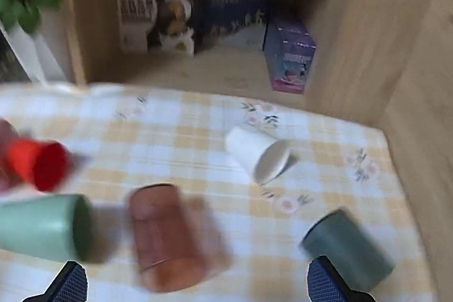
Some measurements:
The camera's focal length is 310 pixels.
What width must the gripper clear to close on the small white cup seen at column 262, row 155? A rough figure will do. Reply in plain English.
0.05 m
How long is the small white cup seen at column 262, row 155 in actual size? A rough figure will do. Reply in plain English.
close to 0.09 m
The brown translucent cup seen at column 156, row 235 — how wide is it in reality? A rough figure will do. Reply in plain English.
Roughly 0.05 m.
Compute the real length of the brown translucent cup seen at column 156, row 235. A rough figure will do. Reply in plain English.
Roughly 0.11 m.
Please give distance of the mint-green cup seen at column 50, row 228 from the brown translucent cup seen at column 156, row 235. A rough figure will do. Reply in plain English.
That's roughly 0.10 m.
